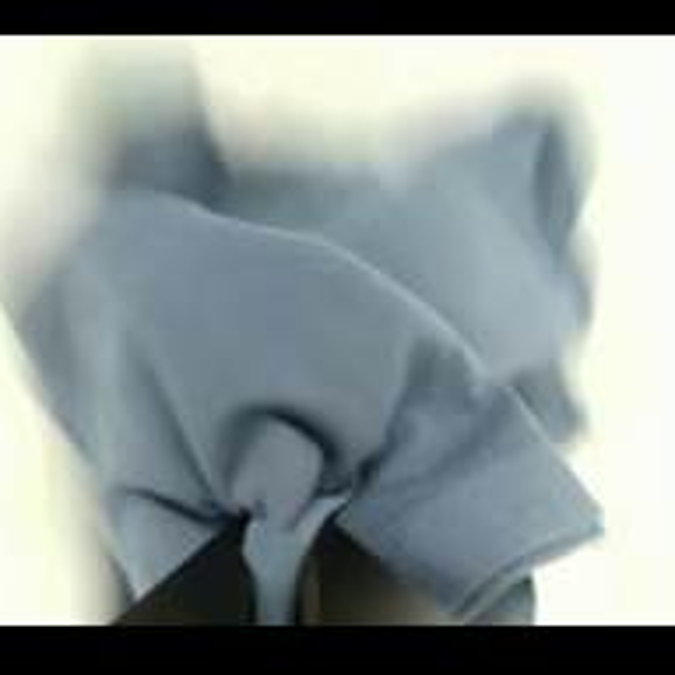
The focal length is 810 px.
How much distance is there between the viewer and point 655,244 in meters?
0.351

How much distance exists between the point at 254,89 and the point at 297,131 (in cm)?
2.7

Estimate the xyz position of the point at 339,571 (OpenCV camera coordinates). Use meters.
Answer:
(0.000, 0.045, 0.153)

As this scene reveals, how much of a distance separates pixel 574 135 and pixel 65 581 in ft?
0.977

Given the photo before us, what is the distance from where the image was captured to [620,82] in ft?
1.158

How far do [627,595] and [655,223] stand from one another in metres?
0.156

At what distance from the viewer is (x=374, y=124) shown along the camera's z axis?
350 mm

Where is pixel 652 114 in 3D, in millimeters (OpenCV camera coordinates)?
(130, -92, 353)

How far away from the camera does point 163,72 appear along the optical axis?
35.6 cm

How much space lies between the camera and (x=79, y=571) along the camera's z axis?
35.7 cm

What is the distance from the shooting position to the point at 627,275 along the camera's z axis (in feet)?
1.151

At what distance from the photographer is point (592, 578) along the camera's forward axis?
34.3 cm

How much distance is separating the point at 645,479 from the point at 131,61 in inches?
11.24

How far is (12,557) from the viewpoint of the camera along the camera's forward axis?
1.180 feet

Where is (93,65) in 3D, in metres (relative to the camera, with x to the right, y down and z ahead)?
(-0.109, -0.122, 0.358)

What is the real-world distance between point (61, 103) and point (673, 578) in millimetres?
333

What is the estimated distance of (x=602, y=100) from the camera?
0.353m

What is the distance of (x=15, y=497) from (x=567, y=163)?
0.935ft
